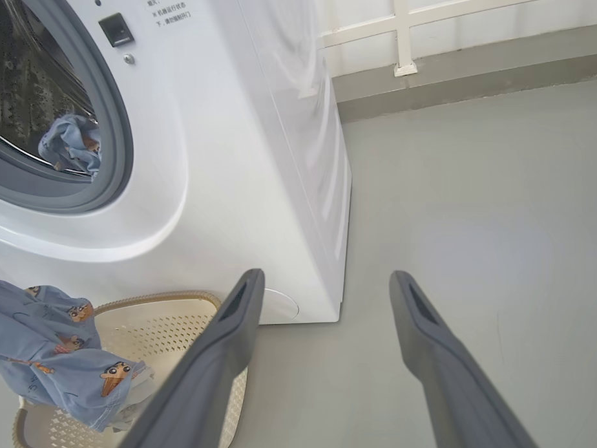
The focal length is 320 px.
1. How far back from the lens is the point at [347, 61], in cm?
100.4 cm
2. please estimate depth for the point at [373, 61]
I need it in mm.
988 mm
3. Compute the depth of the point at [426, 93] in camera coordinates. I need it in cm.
86.9 cm
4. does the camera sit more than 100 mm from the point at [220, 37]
yes
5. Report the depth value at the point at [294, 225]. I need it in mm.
348 mm
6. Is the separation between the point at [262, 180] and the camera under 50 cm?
yes
